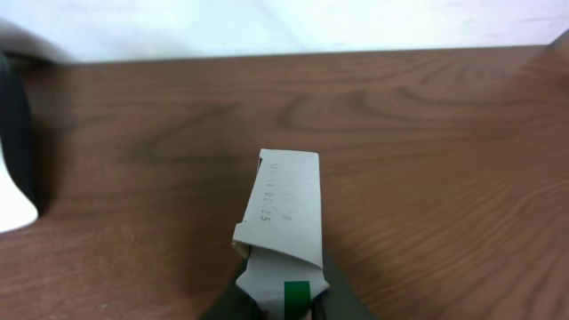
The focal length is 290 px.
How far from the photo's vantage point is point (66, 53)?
261mm

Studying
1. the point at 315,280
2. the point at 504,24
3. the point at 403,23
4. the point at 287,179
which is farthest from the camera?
the point at 504,24

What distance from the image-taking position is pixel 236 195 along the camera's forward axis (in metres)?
0.242

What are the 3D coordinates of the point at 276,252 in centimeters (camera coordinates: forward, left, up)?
(7.6, 0.2, -2.5)

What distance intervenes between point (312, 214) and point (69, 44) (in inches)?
11.28

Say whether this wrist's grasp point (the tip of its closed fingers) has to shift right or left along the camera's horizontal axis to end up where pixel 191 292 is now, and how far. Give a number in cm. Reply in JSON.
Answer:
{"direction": "left", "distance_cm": 6.2}

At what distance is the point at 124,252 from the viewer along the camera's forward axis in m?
0.201

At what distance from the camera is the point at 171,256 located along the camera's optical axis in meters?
0.207

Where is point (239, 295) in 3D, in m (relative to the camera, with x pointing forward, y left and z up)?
(0.061, 0.009, -0.029)

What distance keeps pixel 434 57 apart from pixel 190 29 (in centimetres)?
34.3

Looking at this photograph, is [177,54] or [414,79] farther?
[414,79]

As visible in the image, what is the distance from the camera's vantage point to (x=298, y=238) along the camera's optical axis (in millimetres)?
77

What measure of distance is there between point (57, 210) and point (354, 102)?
0.293 m

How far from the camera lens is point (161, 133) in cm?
25.4

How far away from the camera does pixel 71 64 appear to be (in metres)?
0.270

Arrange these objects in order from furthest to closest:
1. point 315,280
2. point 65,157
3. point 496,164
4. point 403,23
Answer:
point 403,23, point 496,164, point 65,157, point 315,280

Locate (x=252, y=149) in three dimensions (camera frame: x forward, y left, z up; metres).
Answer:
(0.268, 0.027, 0.008)

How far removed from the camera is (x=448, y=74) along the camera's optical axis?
40.5 cm

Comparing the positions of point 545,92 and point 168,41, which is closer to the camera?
point 168,41

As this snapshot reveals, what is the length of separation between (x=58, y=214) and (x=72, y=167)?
0.125 feet

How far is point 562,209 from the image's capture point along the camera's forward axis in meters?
0.321

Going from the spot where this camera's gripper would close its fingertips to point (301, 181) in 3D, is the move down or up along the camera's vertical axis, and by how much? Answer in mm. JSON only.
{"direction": "up", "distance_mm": 27}

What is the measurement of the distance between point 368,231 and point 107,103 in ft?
0.850

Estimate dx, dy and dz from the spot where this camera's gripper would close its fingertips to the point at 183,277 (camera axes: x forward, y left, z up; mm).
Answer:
(107, 69, -49)

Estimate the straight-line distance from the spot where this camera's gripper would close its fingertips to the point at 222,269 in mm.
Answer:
132

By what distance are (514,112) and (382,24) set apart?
0.226 meters

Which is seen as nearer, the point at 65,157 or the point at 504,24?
the point at 65,157
